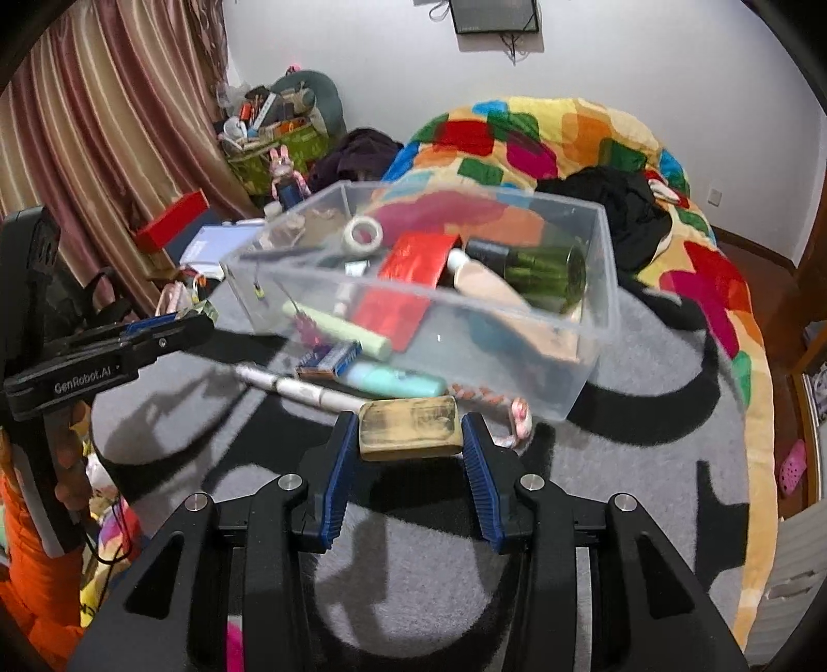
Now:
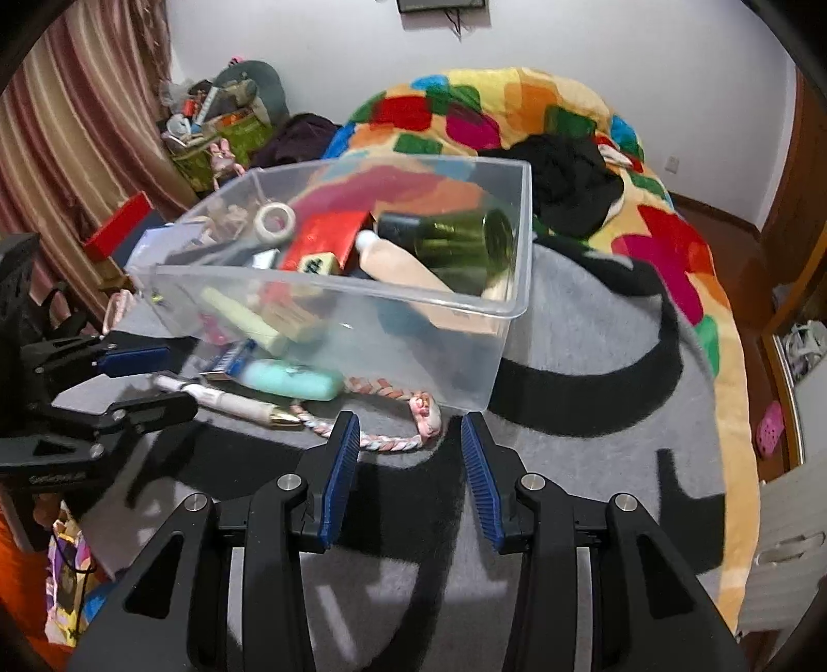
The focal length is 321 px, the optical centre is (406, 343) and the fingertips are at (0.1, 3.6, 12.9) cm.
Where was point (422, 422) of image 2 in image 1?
[520, 425]
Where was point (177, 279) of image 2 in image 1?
[274, 277]
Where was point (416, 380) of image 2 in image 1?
[507, 389]
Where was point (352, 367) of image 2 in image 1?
[453, 374]
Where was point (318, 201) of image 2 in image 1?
[401, 219]
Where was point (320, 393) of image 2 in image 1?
[428, 395]
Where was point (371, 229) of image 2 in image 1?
[461, 252]
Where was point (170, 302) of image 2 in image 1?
[269, 298]
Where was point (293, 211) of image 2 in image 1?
[381, 226]
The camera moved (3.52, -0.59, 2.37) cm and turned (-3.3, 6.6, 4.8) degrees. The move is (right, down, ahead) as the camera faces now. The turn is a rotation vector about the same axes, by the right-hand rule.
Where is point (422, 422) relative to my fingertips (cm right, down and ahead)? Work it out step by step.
Same point in image 1: (520, 425)
Lens distortion: too large to triangulate
Depth by eye: about 13.4 cm
Right of the camera = (x - centre x) * depth / focal length = (422 - 406) * 13.4 / 321 = 0.7 cm
Down from the camera = (y - centre y) * depth / focal length = (422 - 343) * 13.4 / 321 = 3.3 cm
From the fingertips = (right, down, depth) - fingertips = (0.7, 3.3, 13.4) - (0.1, 3.6, 12.9) = (0.6, -0.3, 0.5) cm
Would the fingertips close on that exact spot? maybe
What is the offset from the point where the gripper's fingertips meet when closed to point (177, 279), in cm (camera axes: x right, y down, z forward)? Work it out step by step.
Same point in image 1: (274, 277)
Lens distortion: too large to triangulate
Depth by eye: about 14.6 cm
Right of the camera: about -13.1 cm
Down from the camera: about -3.7 cm
From the fingertips = (right, down, depth) - fingertips = (-13.1, -3.7, 14.6) - (0.1, 3.6, 12.9) = (-13.2, -7.3, 1.7) cm
Would the fingertips close on that exact spot? no
